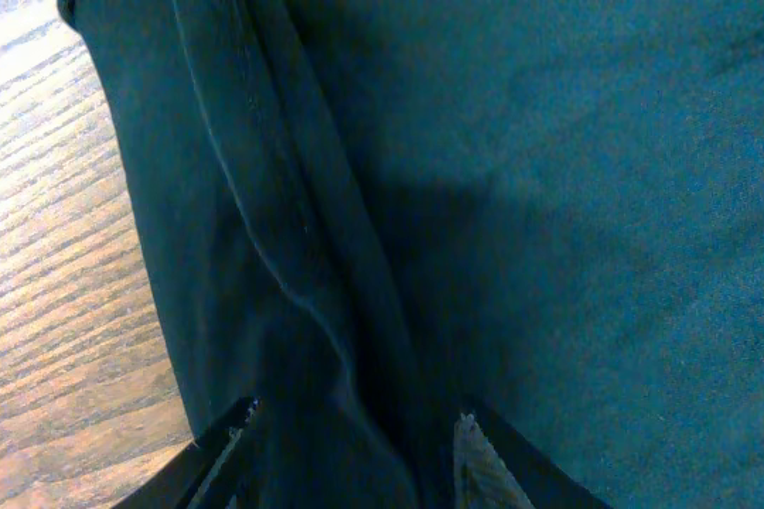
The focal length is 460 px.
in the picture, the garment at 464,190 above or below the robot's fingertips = Above.
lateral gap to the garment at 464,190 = 2.9 cm right.
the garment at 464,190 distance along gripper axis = 3.8 cm.
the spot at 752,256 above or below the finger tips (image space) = Above.
